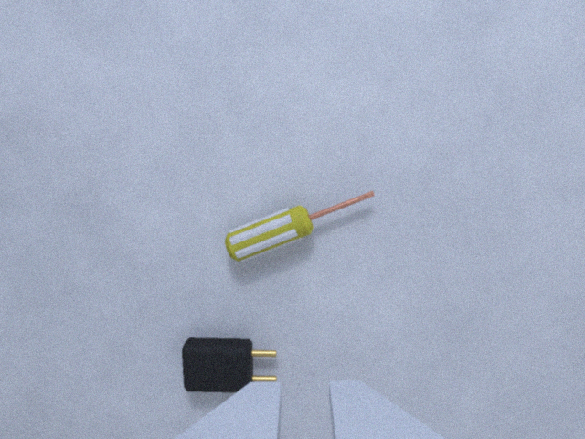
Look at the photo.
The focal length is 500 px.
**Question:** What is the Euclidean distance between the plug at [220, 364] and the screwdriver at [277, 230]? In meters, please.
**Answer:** about 0.100 meters

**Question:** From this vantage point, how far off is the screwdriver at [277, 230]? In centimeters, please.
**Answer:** about 30.7 centimeters

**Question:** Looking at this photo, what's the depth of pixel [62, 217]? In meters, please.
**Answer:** about 0.332 meters

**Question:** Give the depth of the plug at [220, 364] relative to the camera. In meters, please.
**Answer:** about 0.332 meters

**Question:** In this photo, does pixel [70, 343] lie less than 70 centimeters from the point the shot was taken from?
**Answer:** yep

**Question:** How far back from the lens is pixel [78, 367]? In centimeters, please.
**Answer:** about 35.7 centimeters

